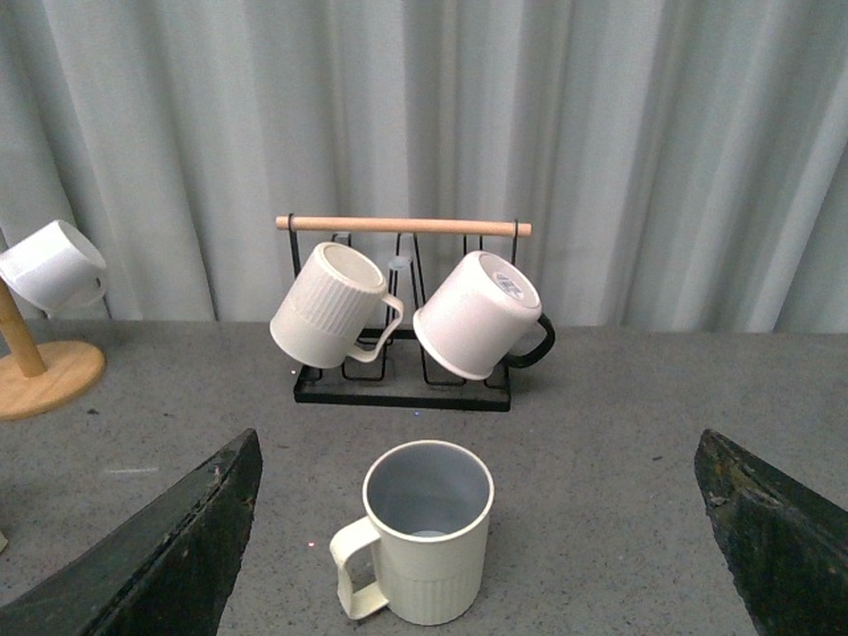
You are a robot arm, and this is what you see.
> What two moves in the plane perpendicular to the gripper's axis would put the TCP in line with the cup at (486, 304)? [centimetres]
right 4.4, then down 14.0
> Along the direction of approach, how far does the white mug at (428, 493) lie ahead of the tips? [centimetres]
20.0
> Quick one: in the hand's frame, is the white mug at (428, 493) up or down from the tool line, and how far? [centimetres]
down 23.4
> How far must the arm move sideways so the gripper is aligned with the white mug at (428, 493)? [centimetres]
left 0.6
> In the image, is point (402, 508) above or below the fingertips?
below
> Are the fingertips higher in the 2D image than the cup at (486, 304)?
no
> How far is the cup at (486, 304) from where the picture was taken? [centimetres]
44.9
